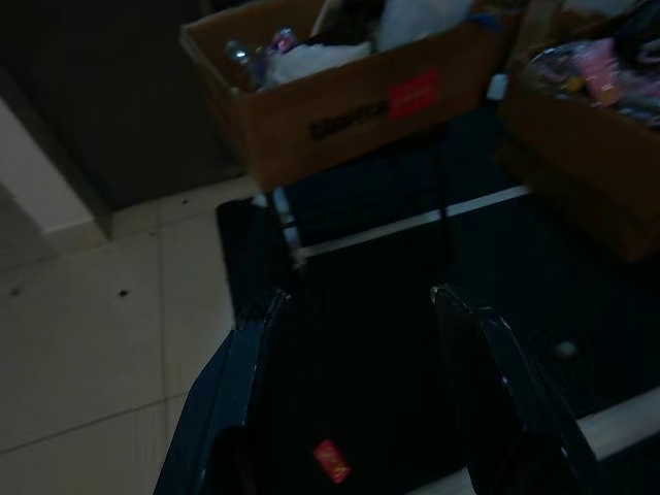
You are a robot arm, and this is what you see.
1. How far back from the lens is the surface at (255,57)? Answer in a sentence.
The surface at (255,57) has a depth from the camera of 76.6 cm.
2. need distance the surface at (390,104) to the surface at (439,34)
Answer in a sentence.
The direct distance between the surface at (390,104) and the surface at (439,34) works out to 12.3 cm.
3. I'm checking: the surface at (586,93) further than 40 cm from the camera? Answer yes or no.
yes
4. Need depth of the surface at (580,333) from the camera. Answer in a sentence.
In camera coordinates, the surface at (580,333) has a depth of 87.6 cm.
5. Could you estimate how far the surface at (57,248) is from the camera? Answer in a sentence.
From the viewpoint of this photo, the surface at (57,248) is 123.0 cm away.
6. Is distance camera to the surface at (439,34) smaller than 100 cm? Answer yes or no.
yes
